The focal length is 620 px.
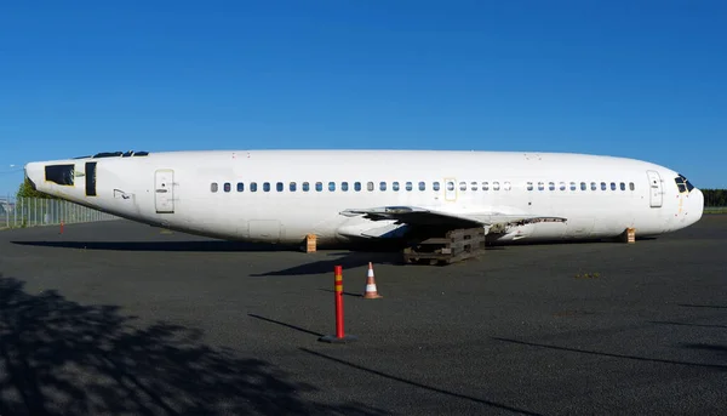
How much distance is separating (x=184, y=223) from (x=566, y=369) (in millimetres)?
15289

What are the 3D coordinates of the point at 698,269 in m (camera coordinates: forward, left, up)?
(14.46, -7.77, -1.43)

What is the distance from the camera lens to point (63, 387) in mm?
5926

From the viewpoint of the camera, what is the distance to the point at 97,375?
6.33 m

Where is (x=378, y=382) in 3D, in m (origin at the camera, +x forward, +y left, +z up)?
(5.98, -0.15, -1.67)

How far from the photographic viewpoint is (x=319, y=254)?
20344mm

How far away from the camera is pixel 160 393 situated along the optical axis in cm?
568

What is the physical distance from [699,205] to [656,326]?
16730 millimetres

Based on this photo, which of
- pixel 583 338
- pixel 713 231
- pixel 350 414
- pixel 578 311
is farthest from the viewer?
pixel 713 231

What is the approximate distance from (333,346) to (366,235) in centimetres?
1185

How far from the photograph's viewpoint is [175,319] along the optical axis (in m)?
9.36

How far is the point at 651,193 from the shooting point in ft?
70.2

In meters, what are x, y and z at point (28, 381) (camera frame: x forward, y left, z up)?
(6.12, 3.29, -1.70)

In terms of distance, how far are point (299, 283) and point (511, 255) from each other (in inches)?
318

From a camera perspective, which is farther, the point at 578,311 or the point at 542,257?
the point at 542,257

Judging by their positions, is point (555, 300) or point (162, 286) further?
point (162, 286)

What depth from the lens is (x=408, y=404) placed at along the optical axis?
534 centimetres

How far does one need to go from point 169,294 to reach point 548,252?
1220 centimetres

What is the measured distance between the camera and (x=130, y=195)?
19.4 m

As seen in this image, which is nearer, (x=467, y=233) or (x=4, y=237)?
(x=467, y=233)

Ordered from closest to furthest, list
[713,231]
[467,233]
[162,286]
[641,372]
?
1. [641,372]
2. [162,286]
3. [467,233]
4. [713,231]

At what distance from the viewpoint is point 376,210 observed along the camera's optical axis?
58.3ft

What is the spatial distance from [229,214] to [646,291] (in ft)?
40.4
